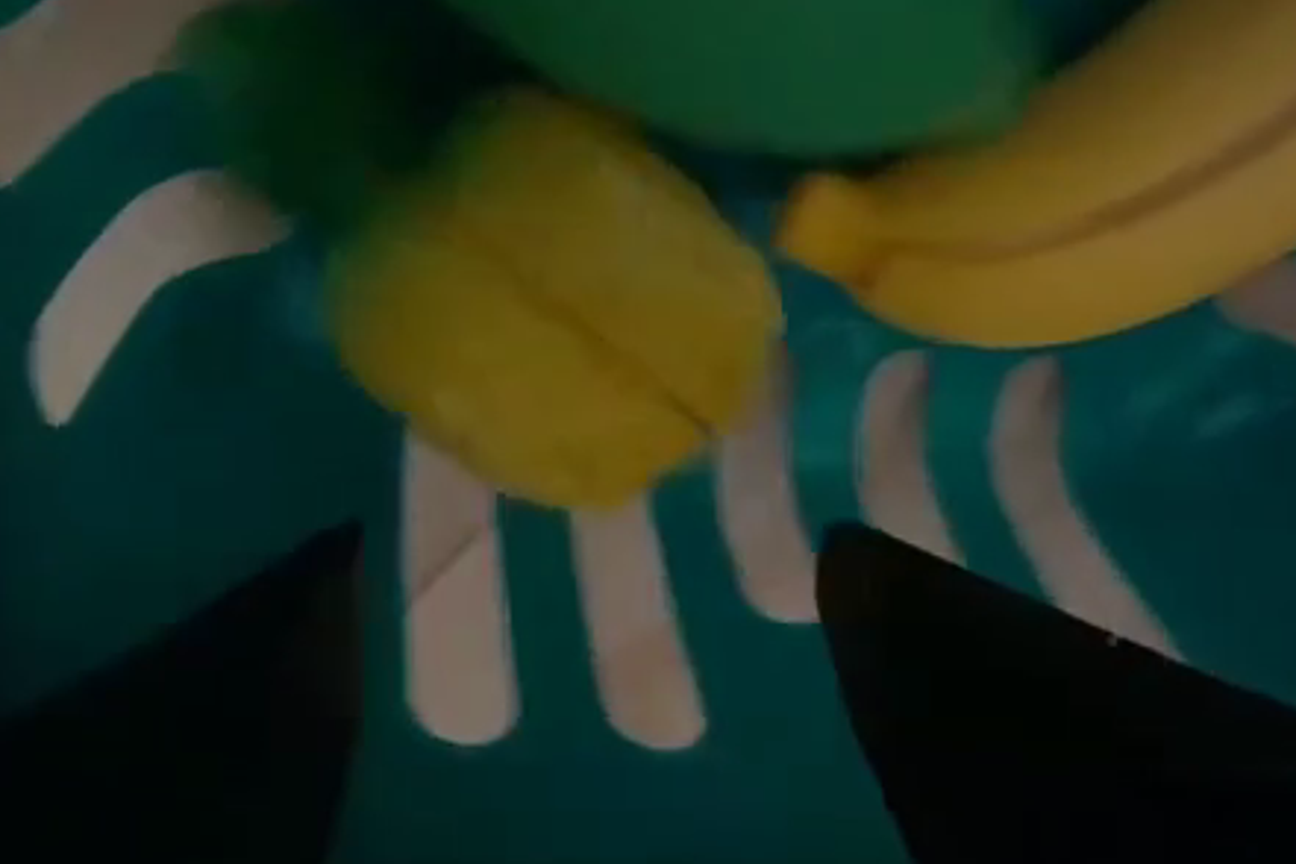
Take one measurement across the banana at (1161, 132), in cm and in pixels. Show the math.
Actual size: about 3.3 cm
Opposite edges: (1103, 45), (1251, 268)
Apparent size = sqrt((1251 - 1103)^2 + (268 - 45)^2) = 268 px
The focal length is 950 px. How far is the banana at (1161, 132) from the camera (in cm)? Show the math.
Distance = focal length * actual size / apparent size = 950 * 3.3 / 268 = 11.7 cm
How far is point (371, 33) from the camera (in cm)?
11.1
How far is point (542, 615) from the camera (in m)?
0.130
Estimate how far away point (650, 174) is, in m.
0.107
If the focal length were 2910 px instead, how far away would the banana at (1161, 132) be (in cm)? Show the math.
Distance = focal length * actual size / apparent size = 2910 * 3.3 / 268 = 35.8 cm
